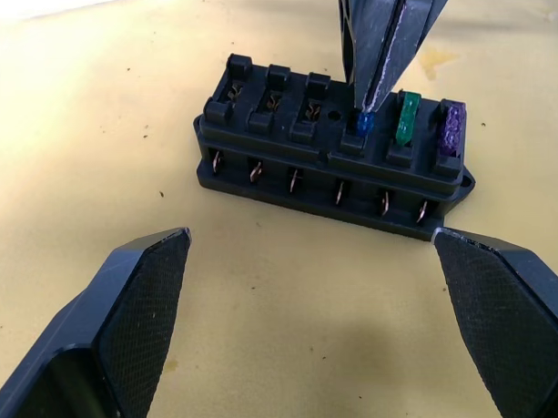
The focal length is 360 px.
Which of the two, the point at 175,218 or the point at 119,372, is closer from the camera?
the point at 119,372

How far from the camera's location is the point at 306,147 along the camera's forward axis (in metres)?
0.122

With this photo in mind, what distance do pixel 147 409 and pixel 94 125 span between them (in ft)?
0.427

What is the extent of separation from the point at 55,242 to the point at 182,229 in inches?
2.56

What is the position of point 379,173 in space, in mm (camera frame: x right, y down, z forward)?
(33, -12, 120)

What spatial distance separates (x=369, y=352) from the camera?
10.8 cm

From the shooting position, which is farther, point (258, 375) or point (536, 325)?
point (258, 375)

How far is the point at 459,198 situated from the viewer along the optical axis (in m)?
0.131

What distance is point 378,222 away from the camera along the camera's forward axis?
13.0cm

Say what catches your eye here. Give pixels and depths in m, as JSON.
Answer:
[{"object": "fuse box", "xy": [331, 149], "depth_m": 0.122}, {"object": "blue fuse", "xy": [363, 123], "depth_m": 0.123}]

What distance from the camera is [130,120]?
0.161 m

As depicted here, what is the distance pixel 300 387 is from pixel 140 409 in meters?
0.050

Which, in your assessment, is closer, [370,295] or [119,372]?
[119,372]

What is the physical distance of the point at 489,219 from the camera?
134 millimetres

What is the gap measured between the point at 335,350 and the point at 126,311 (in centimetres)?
6.9

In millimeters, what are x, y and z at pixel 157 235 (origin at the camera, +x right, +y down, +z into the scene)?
(-31, 7, 89)

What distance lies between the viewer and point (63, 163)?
14.7 centimetres

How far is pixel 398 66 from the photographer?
0.370 ft
